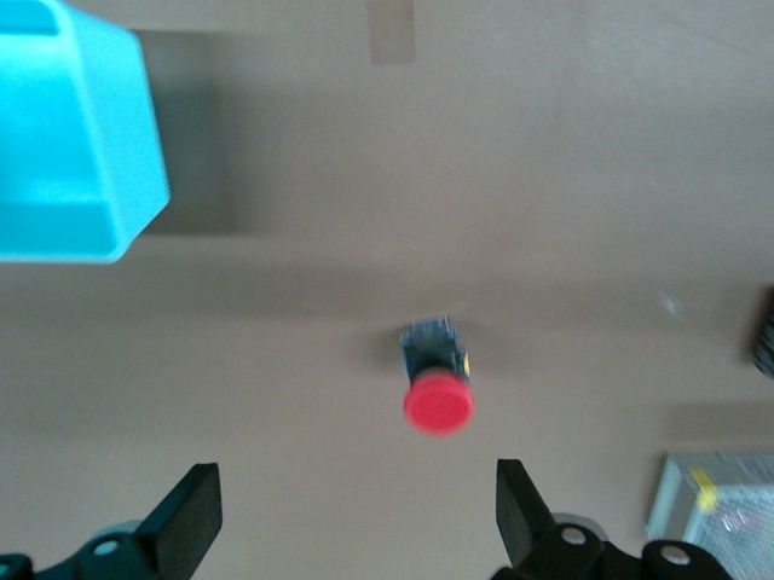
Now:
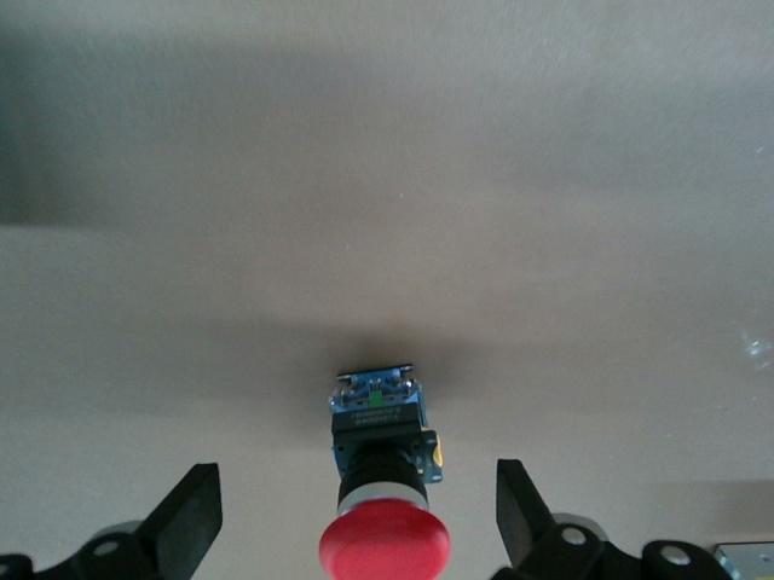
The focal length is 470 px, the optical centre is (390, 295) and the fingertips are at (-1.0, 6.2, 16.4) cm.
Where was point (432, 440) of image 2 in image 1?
[463, 356]
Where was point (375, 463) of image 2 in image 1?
[430, 363]
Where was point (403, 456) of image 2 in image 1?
[446, 361]
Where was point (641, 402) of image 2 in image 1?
[599, 344]
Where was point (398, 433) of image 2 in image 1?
[443, 350]
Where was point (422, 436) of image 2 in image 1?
[457, 353]
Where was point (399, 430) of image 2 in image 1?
[443, 349]
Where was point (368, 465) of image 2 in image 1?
[426, 364]
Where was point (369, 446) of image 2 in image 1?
[426, 358]
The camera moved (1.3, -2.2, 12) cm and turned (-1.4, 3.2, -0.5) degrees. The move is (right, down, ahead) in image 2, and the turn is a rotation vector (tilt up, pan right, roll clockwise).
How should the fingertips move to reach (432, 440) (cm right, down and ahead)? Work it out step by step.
Same point in image 1: (463, 356)
Lens distortion: small
Corrected for the turn = (463, 356) rotated by (1.4, -3.2, 0.5) degrees = (436, 344)
Disparity in y = 344 − 440 = -96 px
Pixels from centre = 344 − 295 = 49 px
Depth = (focal length × move down − pixels from centre × move ahead) ÷ disparity = (470 × (-2.2) − 49 × 12) ÷ (-96) = (-1034 − 588) ÷ (-96) = -1622 ÷ (-96) = 16.9 cm
Right of the camera = (x − centre x) × depth ÷ focal length = (432 − 390) × 16.9 ÷ 470 = 1.5 cm
Down from the camera = (y − centre y) × depth ÷ focal length = (440 − 295) × 16.9 ÷ 470 = 5.2 cm
From the fingertips = (right, down, depth) − fingertips = (1.5, 5.2, 16.9) − (-1.0, 6.2, 16.4) = (2.5, -1.0, 0.5) cm
Between the fingers? maybe
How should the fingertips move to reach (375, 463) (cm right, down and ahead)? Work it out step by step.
Same point in image 1: (430, 363)
Lens distortion: small
Corrected for the turn = (430, 363) rotated by (1.4, -3.2, 0.5) degrees = (403, 351)
Disparity in y = 351 − 463 = -112 px
Pixels from centre = 351 − 295 = 56 px
Depth = (focal length × move down − pixels from centre × move ahead) ÷ disparity = (470 × (-2.2) − 56 × 12) ÷ (-112) = (-1034 − 672) ÷ (-112) = -1706 ÷ (-112) = 15.2 cm
Right of the camera = (x − centre x) × depth ÷ focal length = (375 − 390) × 15.2 ÷ 470 = -0.5 cm
Down from the camera = (y − centre y) × depth ÷ focal length = (463 − 295) × 15.2 ÷ 470 = 5.4 cm
From the fingertips = (right, down, depth) − fingertips = (-0.5, 5.4, 15.2) − (-1.0, 6.2, 16.4) = (0.5, -0.8, -1.2) cm
Between the fingers? yes
